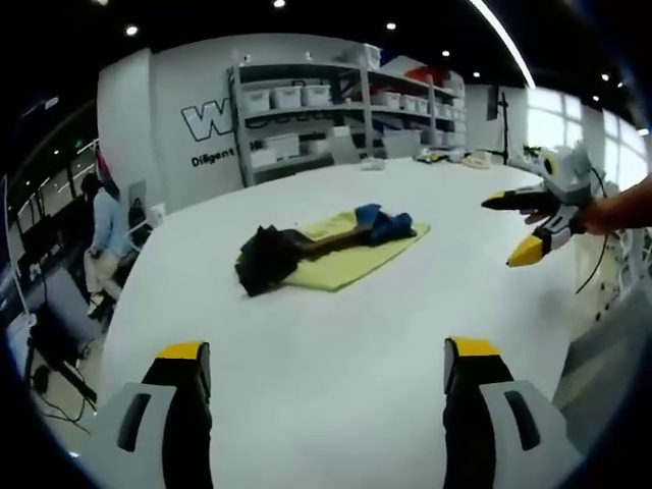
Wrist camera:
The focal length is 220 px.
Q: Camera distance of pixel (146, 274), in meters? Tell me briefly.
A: From the lens, pixel (146, 274) is about 0.377 m away.
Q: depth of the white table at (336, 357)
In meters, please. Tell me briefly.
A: In this image, the depth of the white table at (336, 357) is roughly 0.208 m.
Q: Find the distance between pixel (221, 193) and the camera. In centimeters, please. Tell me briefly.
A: The range from the camera to pixel (221, 193) is 232.7 cm.
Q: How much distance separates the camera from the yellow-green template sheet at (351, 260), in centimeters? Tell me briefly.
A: Looking through the camera, the yellow-green template sheet at (351, 260) is about 36.0 cm away.
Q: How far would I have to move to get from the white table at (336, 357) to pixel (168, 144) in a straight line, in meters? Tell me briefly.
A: distance from the white table at (336, 357) to pixel (168, 144) is roughly 2.681 m
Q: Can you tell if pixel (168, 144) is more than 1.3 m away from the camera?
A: yes
